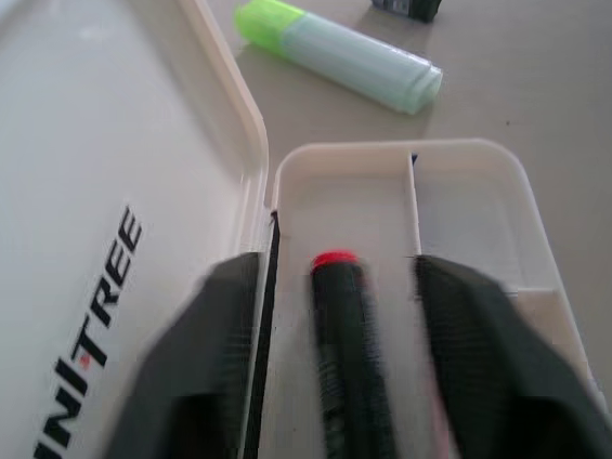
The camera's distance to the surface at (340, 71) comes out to 0.195 m.
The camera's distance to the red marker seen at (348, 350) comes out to 0.109 m.
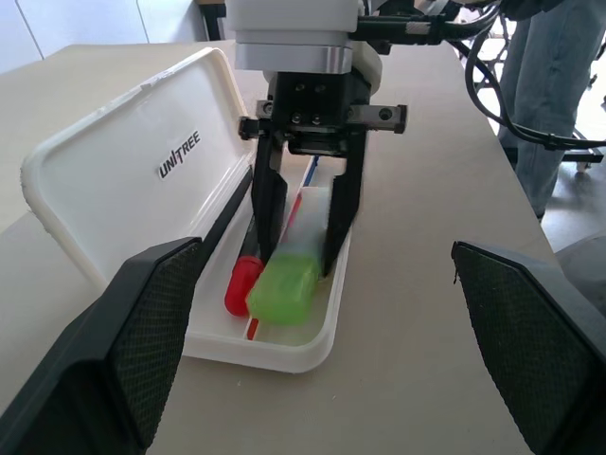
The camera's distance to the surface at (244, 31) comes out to 0.140 m.
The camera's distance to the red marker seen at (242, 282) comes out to 0.190 m.
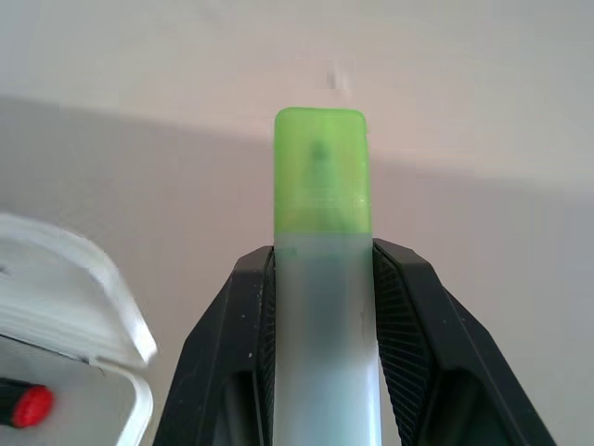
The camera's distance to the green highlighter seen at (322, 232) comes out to 0.090 m.
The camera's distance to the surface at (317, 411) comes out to 0.084 m.
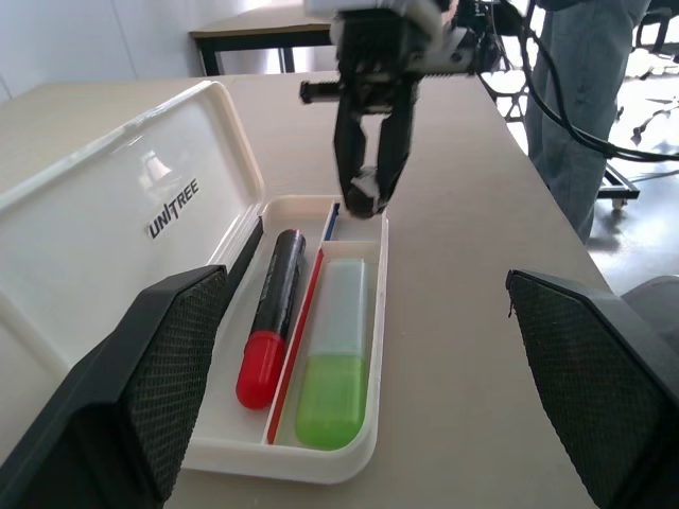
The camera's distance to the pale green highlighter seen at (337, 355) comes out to 0.179 m.
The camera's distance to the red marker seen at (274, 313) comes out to 0.198 m.
